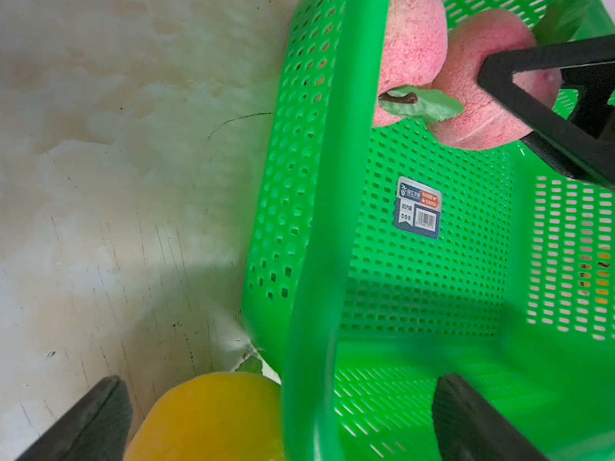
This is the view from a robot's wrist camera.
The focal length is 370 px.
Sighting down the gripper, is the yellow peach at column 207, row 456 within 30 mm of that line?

No

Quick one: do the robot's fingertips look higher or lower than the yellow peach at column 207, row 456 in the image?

Higher

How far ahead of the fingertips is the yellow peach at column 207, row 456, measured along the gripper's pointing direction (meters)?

0.008 m

